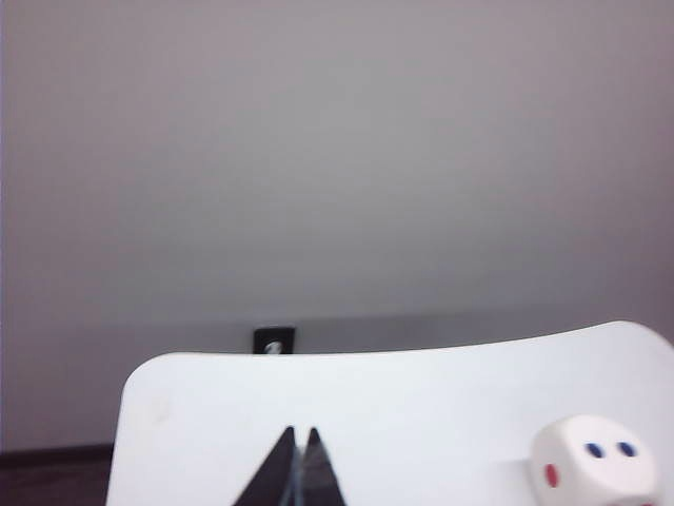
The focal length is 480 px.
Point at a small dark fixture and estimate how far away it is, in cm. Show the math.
Location: (275, 339)
Edge pixels: (253, 340), (294, 340)
Apparent size = 294 − 253 = 41 px
Real size ≈ 8.8 cm
Depth = focal length × real size ÷ apparent size = 480 × 8.8 ÷ 41 = 103.0 cm
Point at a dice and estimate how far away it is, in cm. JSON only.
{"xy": [592, 468], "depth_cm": 40.4}
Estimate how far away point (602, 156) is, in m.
0.912
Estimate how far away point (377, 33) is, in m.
0.697
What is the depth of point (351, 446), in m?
0.486
